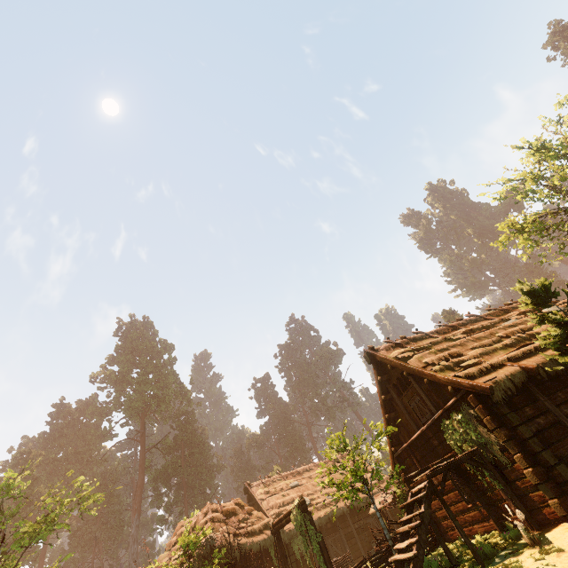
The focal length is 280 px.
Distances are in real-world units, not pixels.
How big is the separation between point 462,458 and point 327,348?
225ft

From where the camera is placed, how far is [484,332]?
45.5 ft

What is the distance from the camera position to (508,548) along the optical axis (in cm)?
780

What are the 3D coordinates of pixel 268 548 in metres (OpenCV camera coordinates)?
(-1.00, 17.07, 18.30)

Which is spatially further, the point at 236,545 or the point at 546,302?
the point at 236,545

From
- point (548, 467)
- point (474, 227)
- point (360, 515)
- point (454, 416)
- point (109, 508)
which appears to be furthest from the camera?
point (474, 227)

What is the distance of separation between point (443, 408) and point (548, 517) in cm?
366

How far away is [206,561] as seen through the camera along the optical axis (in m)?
13.9

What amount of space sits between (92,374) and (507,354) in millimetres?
62004

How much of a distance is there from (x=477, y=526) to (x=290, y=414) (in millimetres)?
61018

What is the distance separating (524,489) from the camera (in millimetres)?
8609

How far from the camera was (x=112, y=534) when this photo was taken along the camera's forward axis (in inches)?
1903

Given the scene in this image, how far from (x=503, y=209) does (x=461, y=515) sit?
84.9m

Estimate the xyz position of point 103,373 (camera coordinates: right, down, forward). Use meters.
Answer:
(-35.06, 17.31, 55.12)

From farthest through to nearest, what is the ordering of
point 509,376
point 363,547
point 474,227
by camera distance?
point 474,227
point 363,547
point 509,376

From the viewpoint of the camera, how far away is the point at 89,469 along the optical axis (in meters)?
51.1

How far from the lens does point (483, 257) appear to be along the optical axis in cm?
7444

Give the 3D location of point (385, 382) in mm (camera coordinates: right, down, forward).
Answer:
(5339, 5153, 14922)

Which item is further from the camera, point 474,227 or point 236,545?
point 474,227

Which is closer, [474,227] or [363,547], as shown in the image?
[363,547]

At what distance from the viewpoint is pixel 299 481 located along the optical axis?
85.2 feet

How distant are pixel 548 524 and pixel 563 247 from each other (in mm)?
22605

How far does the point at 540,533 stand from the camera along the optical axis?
25.4 ft
